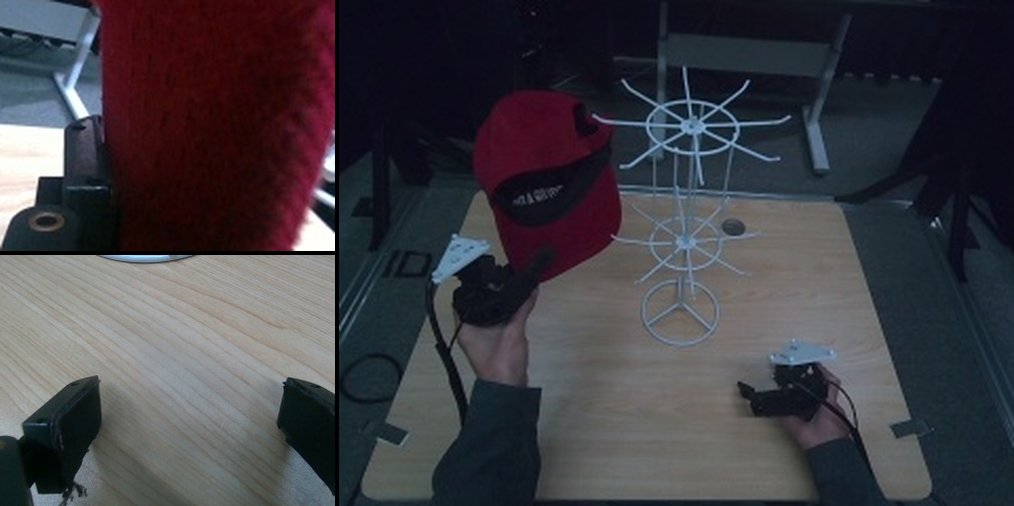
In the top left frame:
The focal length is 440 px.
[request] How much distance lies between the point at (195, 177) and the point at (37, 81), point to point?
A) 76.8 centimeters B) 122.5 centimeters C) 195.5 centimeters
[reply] C)
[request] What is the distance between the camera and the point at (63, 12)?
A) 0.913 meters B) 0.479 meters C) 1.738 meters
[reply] C)
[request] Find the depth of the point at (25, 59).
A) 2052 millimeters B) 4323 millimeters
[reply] A)
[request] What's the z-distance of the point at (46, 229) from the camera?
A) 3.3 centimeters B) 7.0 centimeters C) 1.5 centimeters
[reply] B)
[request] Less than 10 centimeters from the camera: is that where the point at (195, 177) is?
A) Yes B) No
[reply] A)
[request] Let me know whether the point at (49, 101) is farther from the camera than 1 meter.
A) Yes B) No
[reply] A)
